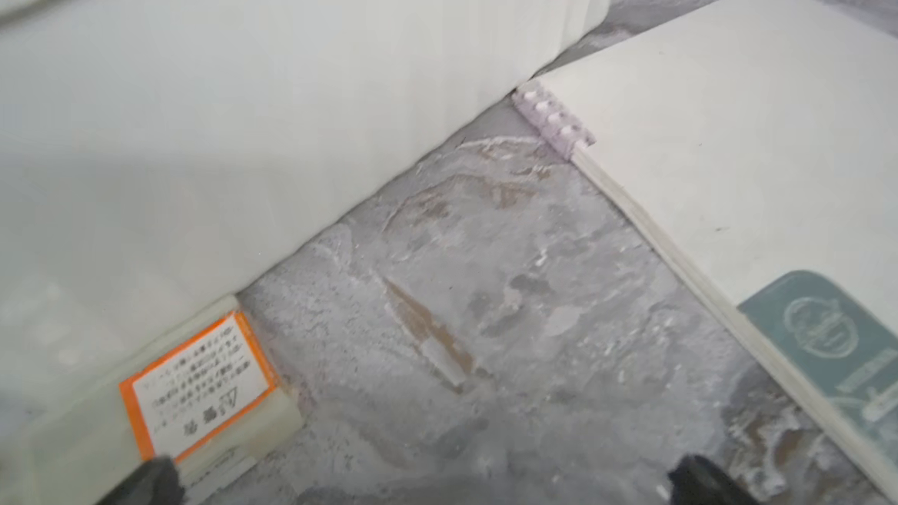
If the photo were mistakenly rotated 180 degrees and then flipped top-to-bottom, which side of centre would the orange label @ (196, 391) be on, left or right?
right
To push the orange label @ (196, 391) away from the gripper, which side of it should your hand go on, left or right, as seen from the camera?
right
